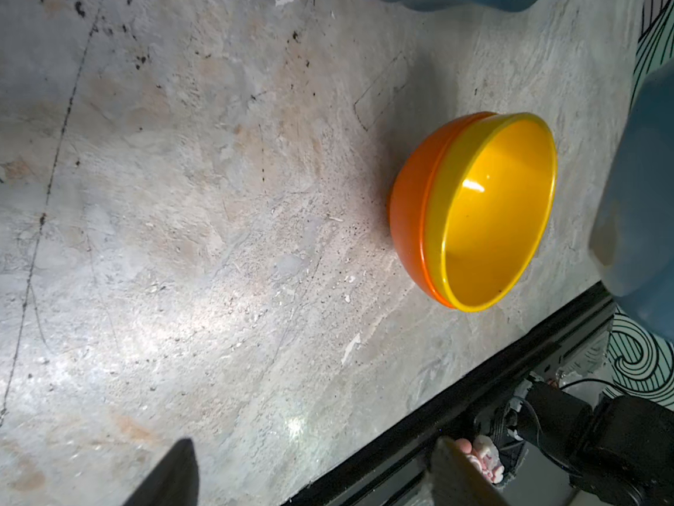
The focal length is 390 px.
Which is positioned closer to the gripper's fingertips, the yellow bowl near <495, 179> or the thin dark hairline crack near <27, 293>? The thin dark hairline crack
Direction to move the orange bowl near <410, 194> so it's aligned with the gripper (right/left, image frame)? Left
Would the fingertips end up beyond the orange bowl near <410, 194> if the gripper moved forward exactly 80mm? No
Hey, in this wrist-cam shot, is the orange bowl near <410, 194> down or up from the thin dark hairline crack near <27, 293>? Up
